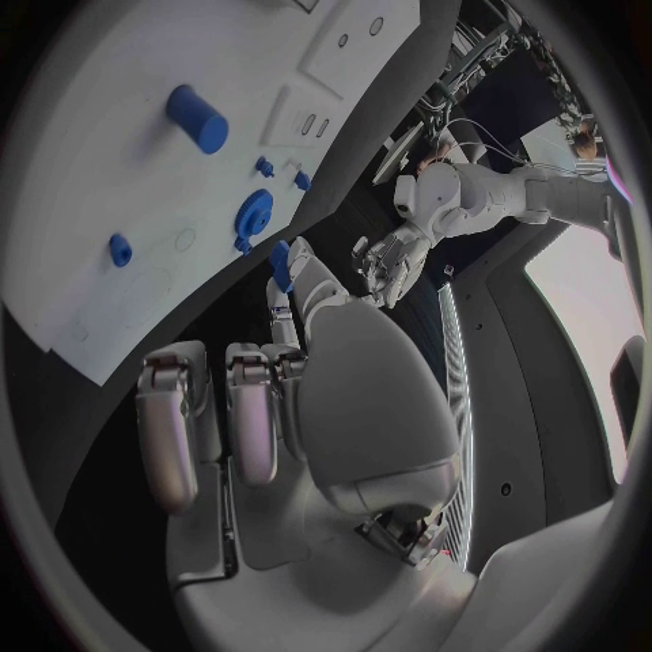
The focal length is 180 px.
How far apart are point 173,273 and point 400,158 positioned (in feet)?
6.654

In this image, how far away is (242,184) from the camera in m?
0.161

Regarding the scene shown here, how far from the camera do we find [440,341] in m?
2.046

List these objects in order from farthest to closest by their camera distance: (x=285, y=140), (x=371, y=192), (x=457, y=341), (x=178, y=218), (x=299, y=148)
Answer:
(x=371, y=192)
(x=457, y=341)
(x=299, y=148)
(x=285, y=140)
(x=178, y=218)

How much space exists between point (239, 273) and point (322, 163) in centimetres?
23.5

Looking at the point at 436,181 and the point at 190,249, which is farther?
the point at 436,181

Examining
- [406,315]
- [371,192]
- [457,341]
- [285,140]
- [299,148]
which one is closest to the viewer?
[285,140]

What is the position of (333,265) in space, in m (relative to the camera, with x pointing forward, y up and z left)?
(1.075, 0.293, -0.073)

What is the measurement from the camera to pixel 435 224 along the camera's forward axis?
0.250 m

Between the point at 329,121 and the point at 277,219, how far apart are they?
6.58 inches

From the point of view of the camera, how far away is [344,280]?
1.094 meters

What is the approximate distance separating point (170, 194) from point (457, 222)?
1.189 ft

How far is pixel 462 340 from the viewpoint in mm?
1851

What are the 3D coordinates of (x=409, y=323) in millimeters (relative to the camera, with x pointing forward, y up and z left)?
(1553, 16, -807)

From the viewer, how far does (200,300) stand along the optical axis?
0.253m

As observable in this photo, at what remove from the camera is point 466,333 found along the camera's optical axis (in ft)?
6.053

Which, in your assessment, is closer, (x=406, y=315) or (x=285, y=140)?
(x=285, y=140)

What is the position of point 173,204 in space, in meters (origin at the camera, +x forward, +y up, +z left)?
(0.099, 0.074, 0.112)

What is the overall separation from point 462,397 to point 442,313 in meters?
1.368

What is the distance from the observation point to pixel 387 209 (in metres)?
2.421

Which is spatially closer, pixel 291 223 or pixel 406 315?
pixel 291 223

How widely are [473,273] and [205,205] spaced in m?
3.344

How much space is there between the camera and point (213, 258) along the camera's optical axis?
211 mm
